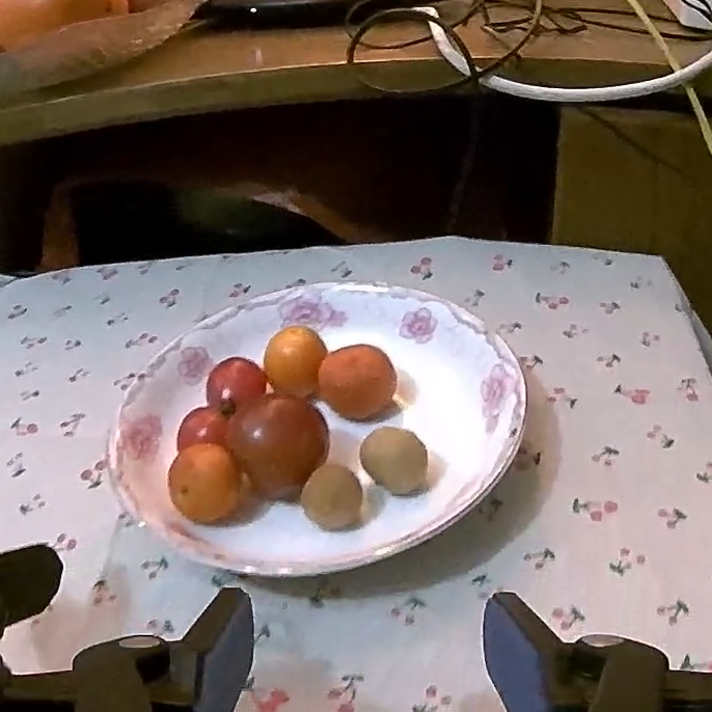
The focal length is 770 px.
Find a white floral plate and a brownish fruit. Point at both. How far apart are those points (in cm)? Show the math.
White floral plate: pixel (458, 372), depth ≈ 35.5 cm
Brownish fruit: pixel (359, 377), depth ≈ 33.7 cm
Gap in the image plane ≈ 4.5 cm
Depth gap = 35.5 − 33.7 = 1.8 cm
Total distance = √(gap in the image plane² + depth gap²) = √(4.5² + 1.8²) = 4.8 cm
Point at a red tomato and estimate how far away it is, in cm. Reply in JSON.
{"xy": [239, 381], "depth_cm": 34.4}
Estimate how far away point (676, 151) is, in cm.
40.1
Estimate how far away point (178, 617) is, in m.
0.289
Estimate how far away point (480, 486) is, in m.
0.282
